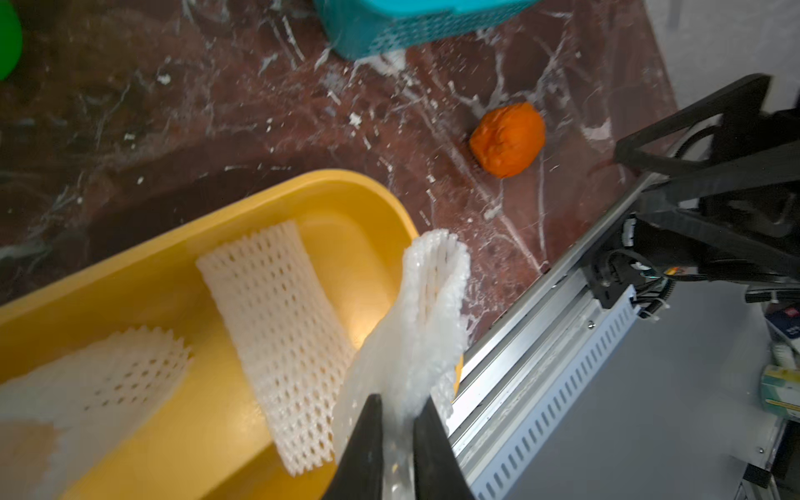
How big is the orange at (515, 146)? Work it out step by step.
Physical size ≈ 5.6 cm
Edges: (488, 113), (530, 164)
Apparent size = √((530 - 488)² + (164 - 113)²) = 66 px
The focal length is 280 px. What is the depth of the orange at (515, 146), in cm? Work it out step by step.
Distance from the camera = focal length · physical size / apparent size = 280 · 5.6 / 66 = 23.8 cm
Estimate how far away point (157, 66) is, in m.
0.181
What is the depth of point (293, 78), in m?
0.214
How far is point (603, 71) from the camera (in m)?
0.373
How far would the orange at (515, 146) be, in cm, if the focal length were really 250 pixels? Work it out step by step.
Distance from the camera = focal length · physical size / apparent size = 250 · 5.6 / 66 = 21.2 cm
